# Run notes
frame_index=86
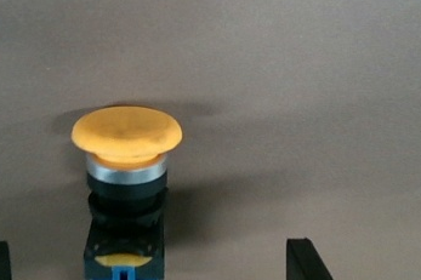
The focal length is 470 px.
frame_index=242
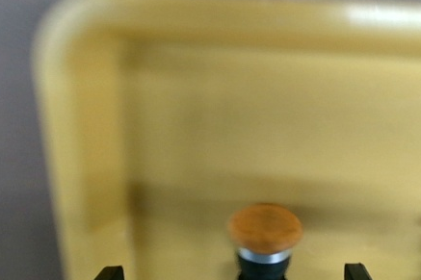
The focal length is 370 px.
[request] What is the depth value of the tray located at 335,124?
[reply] approx. 7.5 inches
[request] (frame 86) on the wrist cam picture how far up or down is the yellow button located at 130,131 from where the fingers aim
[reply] up 1.6 inches
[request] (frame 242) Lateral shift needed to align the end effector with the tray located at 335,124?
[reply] right 2.0 inches
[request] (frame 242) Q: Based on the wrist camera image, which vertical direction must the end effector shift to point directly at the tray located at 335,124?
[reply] up
